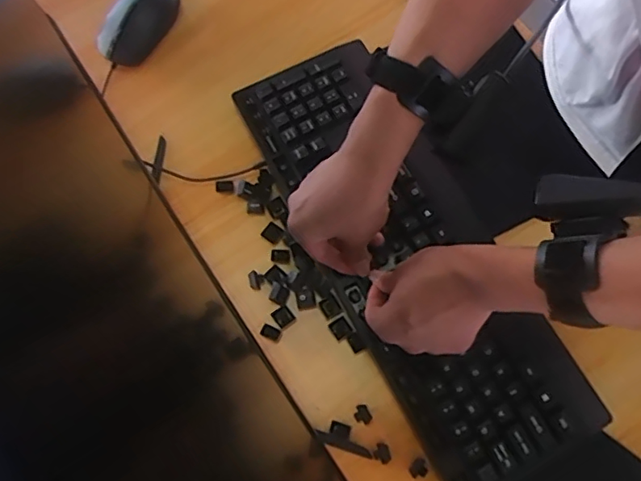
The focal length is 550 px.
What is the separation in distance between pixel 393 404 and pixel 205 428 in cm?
17.3

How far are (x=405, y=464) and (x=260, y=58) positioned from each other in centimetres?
43.8

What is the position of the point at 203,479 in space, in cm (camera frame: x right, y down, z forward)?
(-10.5, 21.5, 49.4)

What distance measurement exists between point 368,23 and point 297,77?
0.116 meters

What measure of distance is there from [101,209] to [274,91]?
0.685 ft

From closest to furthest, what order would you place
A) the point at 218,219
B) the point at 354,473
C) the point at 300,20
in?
the point at 354,473 < the point at 218,219 < the point at 300,20

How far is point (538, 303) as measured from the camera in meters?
0.349

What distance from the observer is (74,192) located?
0.550 metres

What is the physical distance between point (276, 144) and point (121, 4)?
23.5cm

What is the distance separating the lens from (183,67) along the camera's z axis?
601 millimetres

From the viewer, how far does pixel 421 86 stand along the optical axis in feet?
1.228

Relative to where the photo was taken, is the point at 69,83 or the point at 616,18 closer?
the point at 616,18

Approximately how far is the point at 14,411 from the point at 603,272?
0.460 metres

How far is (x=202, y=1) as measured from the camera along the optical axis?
0.623 m

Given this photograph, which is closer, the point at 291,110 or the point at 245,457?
the point at 245,457

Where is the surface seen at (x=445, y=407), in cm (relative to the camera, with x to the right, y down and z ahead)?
(10.4, 13.9, 45.9)

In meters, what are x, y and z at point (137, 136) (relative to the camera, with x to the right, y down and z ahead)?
(-0.193, -0.110, 0.582)

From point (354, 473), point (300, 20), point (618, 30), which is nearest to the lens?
point (618, 30)

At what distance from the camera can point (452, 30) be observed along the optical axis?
1.194 ft

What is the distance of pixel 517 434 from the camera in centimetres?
45.2

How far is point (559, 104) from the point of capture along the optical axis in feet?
1.640

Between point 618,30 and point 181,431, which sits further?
point 181,431

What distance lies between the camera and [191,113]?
0.589 m
